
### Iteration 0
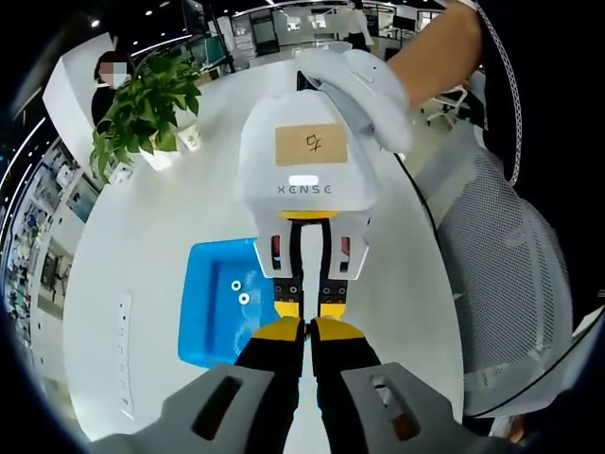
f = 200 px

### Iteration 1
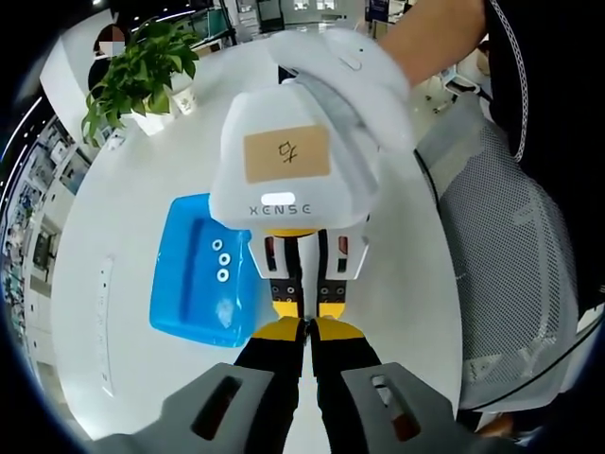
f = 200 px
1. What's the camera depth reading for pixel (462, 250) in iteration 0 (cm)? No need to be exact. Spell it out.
twenty-four centimetres
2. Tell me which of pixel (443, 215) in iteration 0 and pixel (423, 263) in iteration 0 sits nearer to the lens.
pixel (423, 263) in iteration 0
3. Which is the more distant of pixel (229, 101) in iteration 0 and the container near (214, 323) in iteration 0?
pixel (229, 101) in iteration 0
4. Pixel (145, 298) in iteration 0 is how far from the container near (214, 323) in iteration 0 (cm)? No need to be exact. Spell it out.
eighteen centimetres
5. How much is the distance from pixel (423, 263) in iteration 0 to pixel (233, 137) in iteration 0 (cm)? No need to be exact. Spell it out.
fifty-four centimetres
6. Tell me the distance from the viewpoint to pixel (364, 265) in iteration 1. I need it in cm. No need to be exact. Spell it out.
twenty-two centimetres
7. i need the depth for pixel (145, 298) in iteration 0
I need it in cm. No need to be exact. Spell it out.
twenty-seven centimetres
